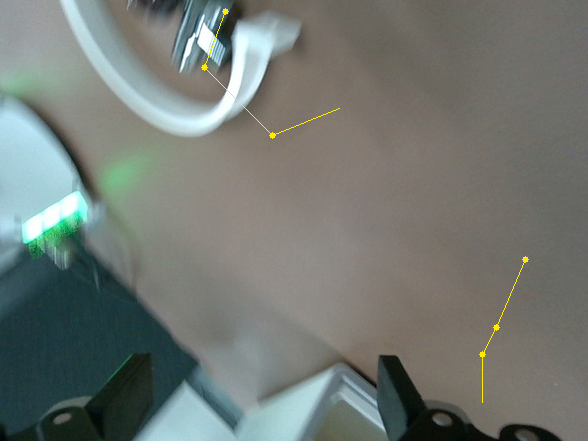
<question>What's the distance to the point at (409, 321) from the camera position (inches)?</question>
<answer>12.0 in</answer>
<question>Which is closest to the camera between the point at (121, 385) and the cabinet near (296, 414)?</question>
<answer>The point at (121, 385)</answer>
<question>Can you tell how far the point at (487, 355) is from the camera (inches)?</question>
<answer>11.1 in</answer>
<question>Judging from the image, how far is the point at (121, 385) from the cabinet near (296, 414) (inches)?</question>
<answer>12.4 in</answer>
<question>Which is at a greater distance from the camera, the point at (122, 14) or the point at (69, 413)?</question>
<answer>The point at (122, 14)</answer>
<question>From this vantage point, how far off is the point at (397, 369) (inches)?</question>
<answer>5.2 in</answer>
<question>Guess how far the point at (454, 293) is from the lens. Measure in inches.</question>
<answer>10.3 in</answer>
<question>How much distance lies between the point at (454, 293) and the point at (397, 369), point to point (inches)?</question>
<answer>5.9 in</answer>
